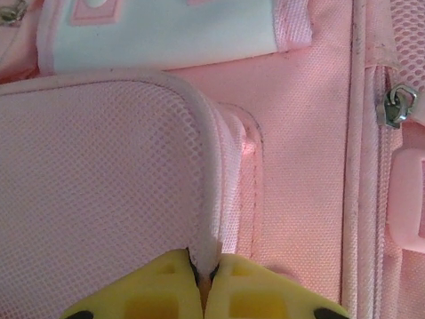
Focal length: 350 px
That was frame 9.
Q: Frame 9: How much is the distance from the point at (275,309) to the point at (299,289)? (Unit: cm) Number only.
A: 0.6
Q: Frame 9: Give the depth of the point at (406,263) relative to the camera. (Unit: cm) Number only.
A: 13.9
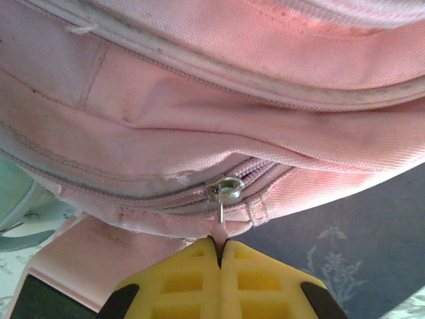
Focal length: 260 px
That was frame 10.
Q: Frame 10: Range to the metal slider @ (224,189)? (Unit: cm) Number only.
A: 9.0
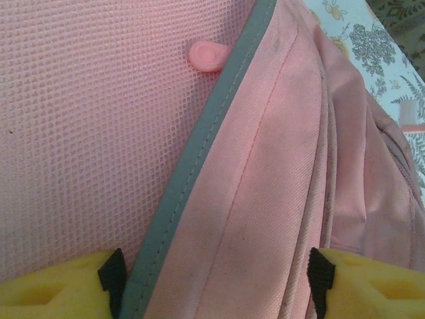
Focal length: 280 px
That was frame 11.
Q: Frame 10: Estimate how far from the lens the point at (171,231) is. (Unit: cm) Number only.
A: 10.1
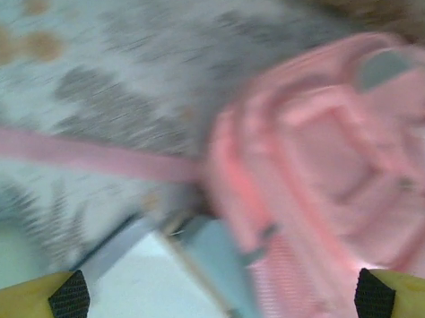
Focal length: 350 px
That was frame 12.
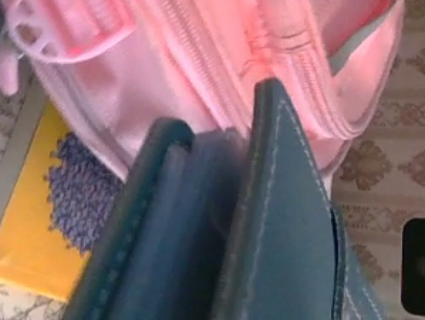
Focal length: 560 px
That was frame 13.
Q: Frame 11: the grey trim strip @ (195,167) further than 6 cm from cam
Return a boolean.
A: True
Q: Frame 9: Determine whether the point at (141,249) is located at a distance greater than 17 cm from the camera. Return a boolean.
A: False
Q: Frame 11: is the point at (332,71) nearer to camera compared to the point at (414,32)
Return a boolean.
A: True
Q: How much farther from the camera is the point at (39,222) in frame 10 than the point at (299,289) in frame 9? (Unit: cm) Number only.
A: 12.1
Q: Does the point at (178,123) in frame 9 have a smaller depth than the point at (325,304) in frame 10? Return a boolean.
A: False
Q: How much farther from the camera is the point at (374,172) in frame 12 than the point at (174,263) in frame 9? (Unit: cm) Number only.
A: 22.7
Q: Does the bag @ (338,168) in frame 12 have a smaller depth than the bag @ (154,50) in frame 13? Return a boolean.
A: False
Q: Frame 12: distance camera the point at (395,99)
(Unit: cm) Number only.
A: 35.9
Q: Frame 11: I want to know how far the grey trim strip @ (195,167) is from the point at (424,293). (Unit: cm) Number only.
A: 6.8
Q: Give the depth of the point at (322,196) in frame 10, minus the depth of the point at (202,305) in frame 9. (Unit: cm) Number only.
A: 2.8
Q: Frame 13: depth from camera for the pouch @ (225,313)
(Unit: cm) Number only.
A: 7.6
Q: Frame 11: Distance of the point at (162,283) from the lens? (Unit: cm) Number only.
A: 8.1
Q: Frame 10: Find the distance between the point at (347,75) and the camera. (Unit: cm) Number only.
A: 8.1
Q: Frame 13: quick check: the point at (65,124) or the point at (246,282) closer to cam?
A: point at (246,282)
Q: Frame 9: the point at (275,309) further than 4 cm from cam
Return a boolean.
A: True
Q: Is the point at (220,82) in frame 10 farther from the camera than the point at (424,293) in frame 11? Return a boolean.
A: True
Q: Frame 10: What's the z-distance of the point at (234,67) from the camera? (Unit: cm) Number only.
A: 8.1
